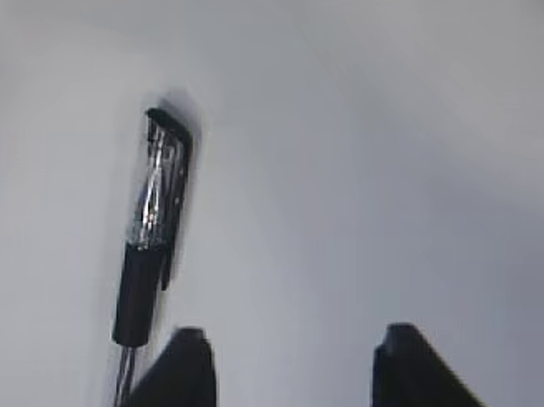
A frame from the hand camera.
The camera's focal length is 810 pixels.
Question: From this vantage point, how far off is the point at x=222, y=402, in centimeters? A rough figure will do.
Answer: Around 24 centimeters

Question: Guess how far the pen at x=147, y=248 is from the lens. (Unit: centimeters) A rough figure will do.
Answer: Around 22 centimeters

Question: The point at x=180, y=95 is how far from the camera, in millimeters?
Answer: Around 216 millimeters

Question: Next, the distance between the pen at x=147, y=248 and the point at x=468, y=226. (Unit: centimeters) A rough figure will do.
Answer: Around 9 centimeters

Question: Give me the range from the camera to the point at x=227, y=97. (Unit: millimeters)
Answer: Around 214 millimeters

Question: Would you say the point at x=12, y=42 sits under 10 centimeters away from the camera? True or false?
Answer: False

